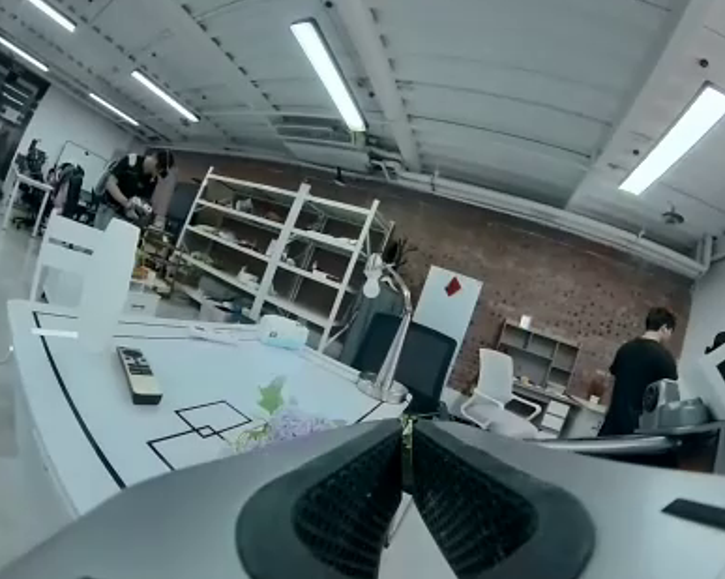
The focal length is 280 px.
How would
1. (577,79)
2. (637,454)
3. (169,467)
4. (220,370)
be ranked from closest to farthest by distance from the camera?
(637,454) < (169,467) < (220,370) < (577,79)

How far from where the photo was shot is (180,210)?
14.676 ft

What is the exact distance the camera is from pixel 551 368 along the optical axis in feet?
8.37

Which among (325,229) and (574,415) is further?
(325,229)

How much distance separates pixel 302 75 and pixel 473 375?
12.299 ft

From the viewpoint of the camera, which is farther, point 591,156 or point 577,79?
point 591,156

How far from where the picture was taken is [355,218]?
332.5 cm

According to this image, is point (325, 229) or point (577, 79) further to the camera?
point (325, 229)

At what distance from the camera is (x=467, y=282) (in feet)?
8.23

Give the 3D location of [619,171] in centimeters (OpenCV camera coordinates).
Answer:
(230.8, -109.2, 183.4)

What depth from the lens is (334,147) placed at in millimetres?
3276

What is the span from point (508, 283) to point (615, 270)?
131.9 cm

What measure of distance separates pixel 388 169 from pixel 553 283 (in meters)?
2.37

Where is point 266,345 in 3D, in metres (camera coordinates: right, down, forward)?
(-0.285, 0.166, 0.833)

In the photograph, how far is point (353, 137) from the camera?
303.1 cm

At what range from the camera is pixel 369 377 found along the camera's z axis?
0.80 meters

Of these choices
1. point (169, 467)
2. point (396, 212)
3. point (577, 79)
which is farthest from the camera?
point (396, 212)

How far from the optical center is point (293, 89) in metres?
2.90

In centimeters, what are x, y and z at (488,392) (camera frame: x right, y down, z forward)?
(98.2, 83.9, 205.2)

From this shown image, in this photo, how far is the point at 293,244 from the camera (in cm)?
375.8

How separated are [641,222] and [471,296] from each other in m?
2.34

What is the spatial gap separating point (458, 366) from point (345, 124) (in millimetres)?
2926

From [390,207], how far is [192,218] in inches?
122.00
